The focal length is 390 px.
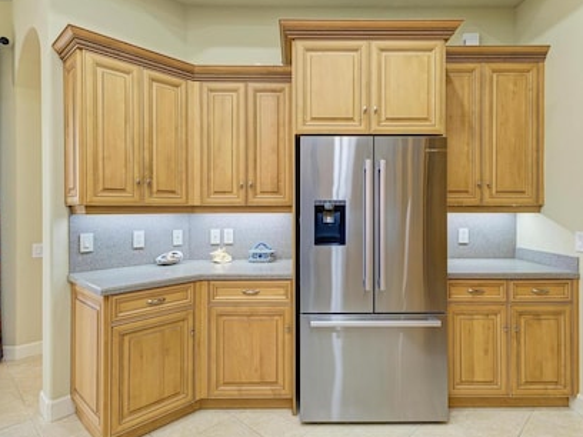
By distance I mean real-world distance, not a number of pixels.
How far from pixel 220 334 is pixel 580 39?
10.2 feet

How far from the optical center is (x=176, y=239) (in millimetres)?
3178

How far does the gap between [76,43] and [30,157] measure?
5.32ft

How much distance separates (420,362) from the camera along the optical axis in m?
2.50

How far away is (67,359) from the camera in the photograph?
2.66m

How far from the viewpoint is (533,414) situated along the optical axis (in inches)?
103

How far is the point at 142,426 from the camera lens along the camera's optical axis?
239 cm

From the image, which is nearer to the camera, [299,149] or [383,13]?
[299,149]

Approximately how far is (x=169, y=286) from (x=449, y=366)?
6.33 feet

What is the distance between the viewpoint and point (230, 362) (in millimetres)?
2656

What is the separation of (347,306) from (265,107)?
1.62 meters

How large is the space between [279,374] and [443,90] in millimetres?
2170

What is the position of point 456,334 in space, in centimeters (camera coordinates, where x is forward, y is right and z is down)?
(265, 112, 79)

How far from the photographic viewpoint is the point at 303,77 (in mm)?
2500

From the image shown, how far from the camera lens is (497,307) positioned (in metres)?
2.65

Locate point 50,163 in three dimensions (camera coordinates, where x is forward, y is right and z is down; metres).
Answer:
(2.56, -1.59, -0.37)

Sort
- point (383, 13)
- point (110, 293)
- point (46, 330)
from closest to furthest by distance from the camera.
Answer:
point (110, 293)
point (46, 330)
point (383, 13)

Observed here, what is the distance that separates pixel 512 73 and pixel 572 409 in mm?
2403

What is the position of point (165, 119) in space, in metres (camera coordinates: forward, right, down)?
(2.80, -0.92, -0.73)

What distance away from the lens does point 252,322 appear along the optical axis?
2.64m

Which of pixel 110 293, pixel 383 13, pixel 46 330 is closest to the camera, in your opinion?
pixel 110 293

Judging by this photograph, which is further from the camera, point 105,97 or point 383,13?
point 383,13
